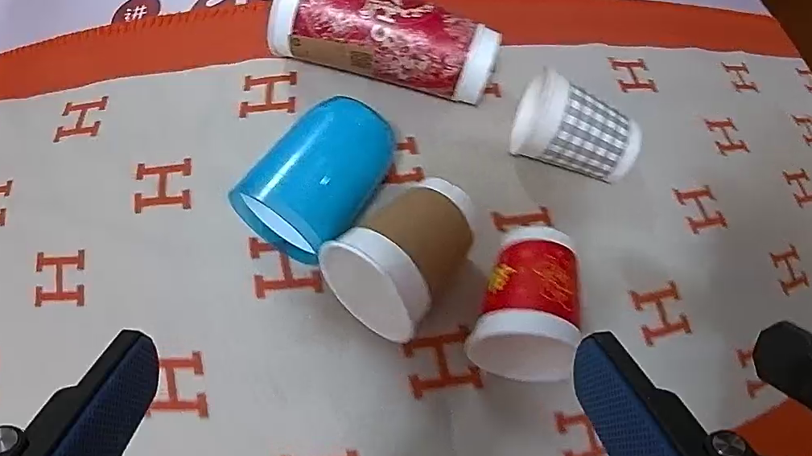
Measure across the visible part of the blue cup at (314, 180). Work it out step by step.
True size ≈ 11.3 cm
Endpoints: (262, 239), (377, 113)
Apparent size = sqrt((377 - 262)^2 + (239 - 113)^2) = 171 px
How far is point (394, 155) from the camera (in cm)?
36.5
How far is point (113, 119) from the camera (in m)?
0.380
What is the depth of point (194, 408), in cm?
27.5
